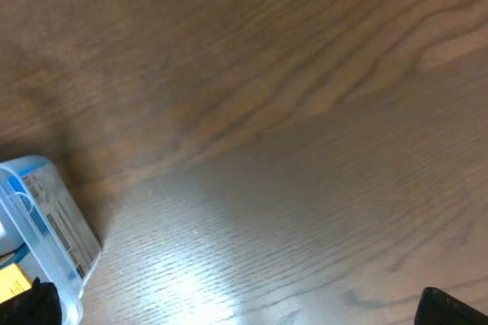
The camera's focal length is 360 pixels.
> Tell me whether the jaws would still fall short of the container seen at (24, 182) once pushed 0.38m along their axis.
no
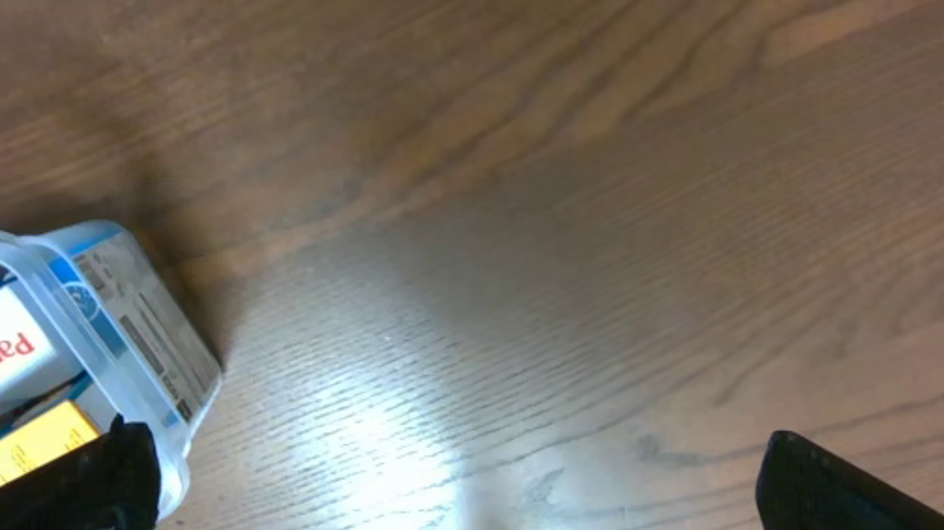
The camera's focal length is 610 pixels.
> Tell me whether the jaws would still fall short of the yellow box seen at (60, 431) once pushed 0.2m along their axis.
no
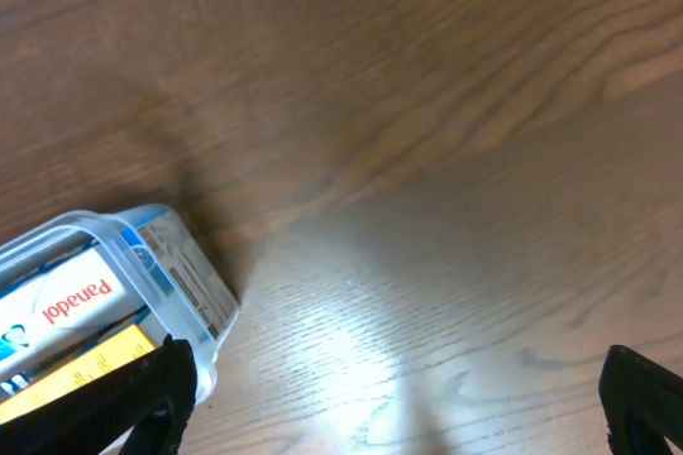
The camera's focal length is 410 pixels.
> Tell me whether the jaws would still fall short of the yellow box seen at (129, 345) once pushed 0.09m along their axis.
yes
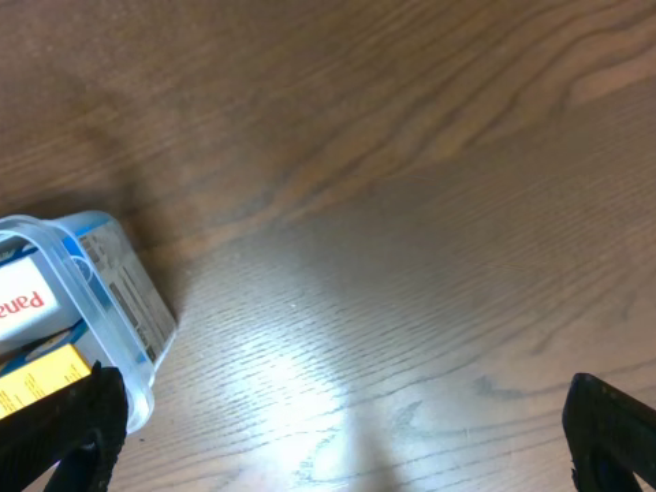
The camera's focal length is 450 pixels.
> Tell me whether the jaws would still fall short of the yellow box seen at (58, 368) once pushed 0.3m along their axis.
no
